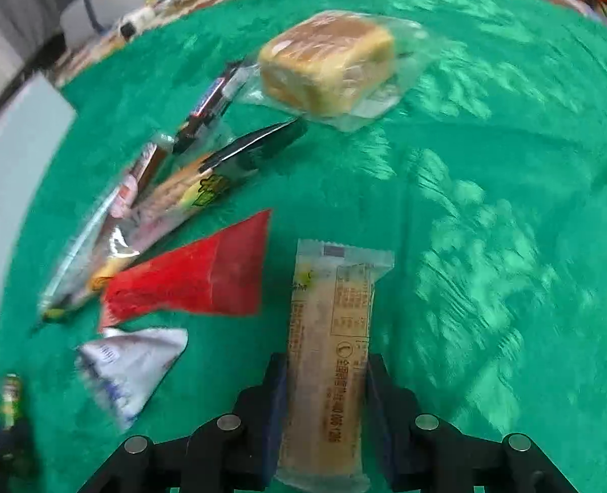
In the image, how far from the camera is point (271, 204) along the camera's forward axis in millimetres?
180

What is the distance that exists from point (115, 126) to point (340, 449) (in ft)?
1.187

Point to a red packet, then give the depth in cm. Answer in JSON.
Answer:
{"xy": [196, 276], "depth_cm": 12.4}

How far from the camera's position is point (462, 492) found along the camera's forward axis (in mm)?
44

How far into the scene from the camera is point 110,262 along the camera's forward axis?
17.1 cm

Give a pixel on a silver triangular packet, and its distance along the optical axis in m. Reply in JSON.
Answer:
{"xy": [134, 362], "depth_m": 0.141}

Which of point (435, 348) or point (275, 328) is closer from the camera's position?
point (435, 348)

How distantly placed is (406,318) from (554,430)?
0.323 feet

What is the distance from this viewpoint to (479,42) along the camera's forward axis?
8.42 inches

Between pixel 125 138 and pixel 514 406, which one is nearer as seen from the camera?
pixel 514 406

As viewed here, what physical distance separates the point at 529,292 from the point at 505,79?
17.9cm

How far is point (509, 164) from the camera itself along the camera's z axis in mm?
155

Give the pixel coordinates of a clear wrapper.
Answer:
[331, 332]

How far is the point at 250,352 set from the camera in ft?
0.485

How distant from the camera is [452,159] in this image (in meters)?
0.165

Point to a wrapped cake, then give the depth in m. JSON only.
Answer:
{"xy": [327, 64], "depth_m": 0.159}

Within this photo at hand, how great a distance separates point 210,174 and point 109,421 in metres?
0.170

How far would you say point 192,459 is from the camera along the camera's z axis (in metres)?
0.058

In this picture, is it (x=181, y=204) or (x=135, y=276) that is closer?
(x=135, y=276)

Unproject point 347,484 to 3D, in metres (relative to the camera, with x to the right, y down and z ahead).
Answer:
(0.016, 0.095, 0.098)

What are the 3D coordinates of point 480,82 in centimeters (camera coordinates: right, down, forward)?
(13.2, -13.2, 18.9)
